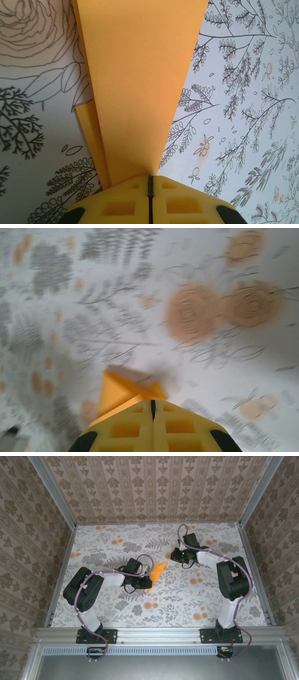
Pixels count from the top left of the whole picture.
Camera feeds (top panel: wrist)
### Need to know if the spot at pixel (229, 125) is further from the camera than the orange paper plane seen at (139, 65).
Yes.

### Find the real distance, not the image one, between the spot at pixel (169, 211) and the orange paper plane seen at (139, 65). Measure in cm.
They're about 5.4 centimetres apart.

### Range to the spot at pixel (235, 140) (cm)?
I'd say 14.3 centimetres.

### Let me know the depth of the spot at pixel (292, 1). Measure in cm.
Close to 17.6 centimetres.

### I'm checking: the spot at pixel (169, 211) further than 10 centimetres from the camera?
No.

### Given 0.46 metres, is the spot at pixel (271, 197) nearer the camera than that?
Yes.

